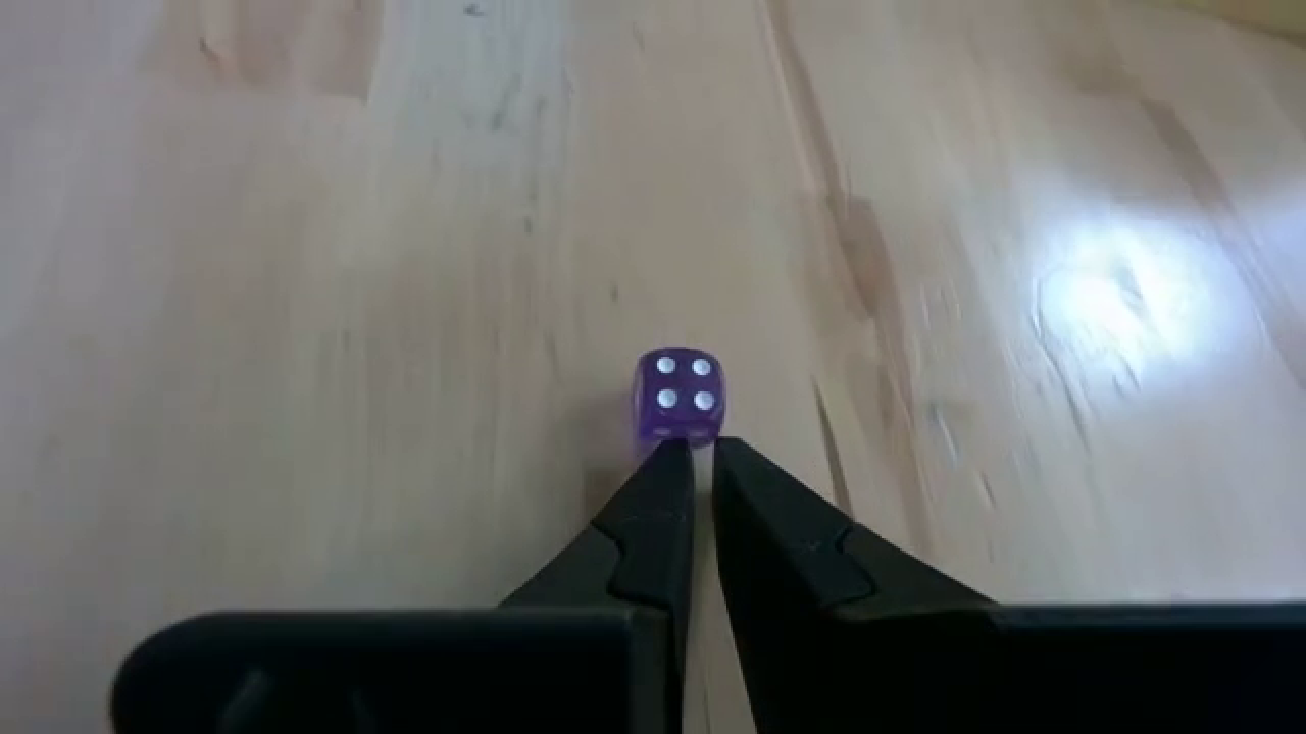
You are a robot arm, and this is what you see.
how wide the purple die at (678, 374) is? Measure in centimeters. 1.5 cm
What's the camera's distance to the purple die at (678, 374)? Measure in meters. 0.107 m
